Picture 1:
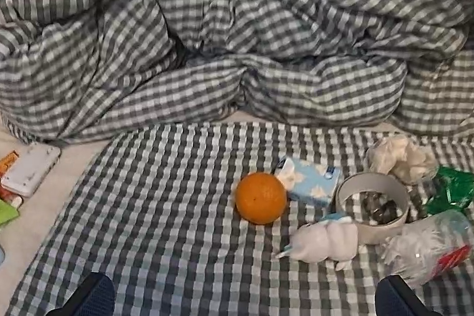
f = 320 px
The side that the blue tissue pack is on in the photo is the right.
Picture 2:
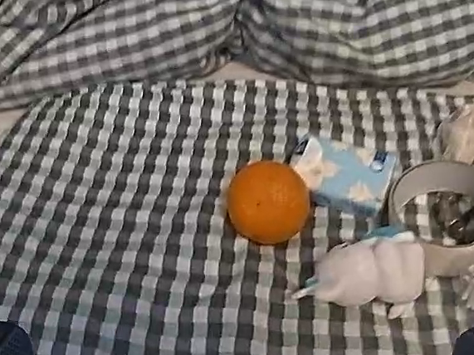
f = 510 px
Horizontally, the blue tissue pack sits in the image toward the right.
